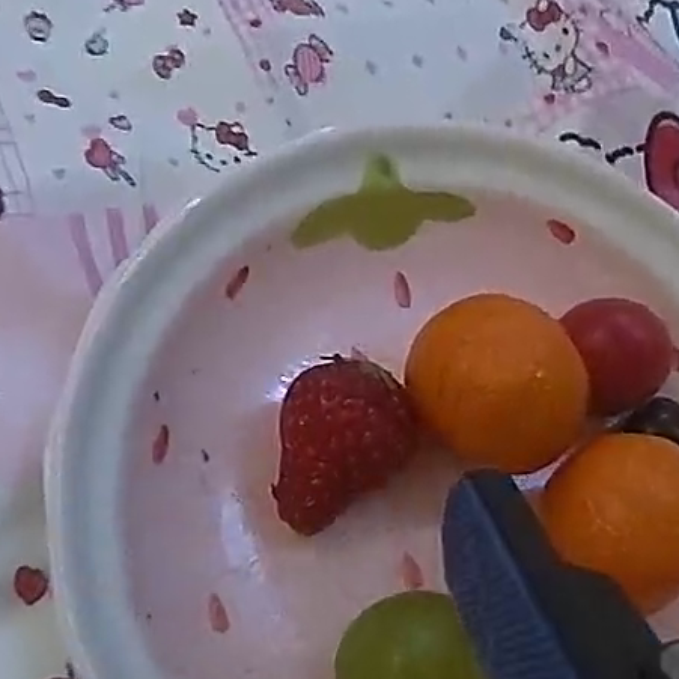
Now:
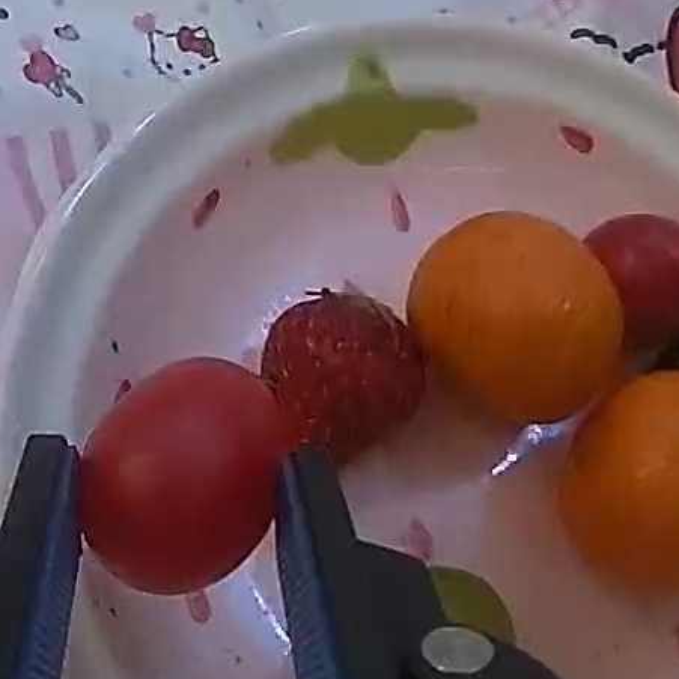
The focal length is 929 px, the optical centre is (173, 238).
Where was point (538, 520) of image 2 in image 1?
hidden
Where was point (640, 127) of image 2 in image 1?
[617, 223]
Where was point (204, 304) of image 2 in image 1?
[233, 365]
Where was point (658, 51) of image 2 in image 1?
[637, 153]
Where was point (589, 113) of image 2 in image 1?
[572, 210]
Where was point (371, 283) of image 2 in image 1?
[375, 351]
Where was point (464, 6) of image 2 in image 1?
[466, 112]
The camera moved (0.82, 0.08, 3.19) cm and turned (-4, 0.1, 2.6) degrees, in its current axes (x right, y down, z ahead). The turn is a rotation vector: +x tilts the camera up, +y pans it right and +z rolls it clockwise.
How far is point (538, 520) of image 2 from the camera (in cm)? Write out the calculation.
In image 1: hidden, so can't triangulate
Depth by eye ≈ 17.4 cm
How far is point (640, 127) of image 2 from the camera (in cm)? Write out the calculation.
In image 1: (617, 223)
Lens distortion: too large to triangulate
Depth by eye ≈ 20.2 cm
